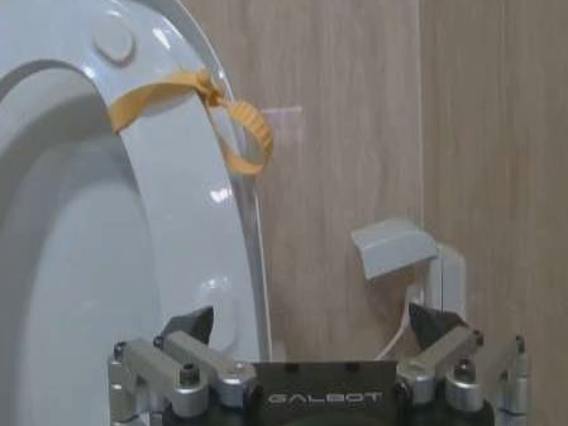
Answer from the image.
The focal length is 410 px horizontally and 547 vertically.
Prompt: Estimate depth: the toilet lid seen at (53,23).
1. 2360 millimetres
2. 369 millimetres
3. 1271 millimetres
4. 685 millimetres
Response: 2

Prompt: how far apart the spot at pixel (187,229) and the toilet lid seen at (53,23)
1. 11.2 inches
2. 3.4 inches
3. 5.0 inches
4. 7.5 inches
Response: 4

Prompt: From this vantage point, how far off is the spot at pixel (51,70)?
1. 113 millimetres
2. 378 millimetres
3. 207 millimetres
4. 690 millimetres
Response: 2

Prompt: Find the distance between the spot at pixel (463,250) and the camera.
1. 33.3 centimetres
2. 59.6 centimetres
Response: 2

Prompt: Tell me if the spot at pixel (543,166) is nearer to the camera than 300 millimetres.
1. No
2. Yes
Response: 1

